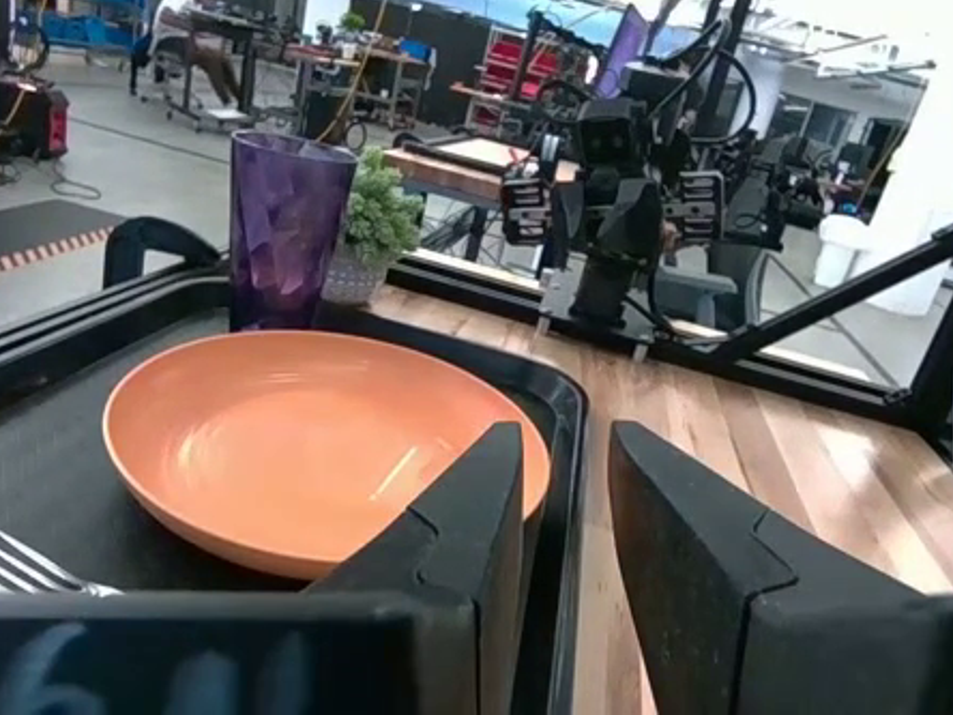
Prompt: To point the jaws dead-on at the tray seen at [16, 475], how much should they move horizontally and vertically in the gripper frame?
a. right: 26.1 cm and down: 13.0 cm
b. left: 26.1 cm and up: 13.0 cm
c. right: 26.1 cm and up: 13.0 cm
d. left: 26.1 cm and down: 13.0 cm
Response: d

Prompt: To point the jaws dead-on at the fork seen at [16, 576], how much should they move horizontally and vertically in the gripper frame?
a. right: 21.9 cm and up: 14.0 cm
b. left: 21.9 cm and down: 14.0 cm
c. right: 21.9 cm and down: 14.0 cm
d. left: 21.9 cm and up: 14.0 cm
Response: b

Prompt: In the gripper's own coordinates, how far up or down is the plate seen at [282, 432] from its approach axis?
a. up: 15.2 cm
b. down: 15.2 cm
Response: b

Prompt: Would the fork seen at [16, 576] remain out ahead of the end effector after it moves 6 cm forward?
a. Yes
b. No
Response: a

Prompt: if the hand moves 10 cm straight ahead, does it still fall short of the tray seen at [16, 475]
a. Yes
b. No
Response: a

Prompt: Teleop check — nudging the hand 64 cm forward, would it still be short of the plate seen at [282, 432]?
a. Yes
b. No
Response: b

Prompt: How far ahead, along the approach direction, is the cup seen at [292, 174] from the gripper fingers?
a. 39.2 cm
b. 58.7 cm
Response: a

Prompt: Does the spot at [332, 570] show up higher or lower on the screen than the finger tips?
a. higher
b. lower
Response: b

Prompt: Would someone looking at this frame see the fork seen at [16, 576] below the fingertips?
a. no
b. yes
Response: b

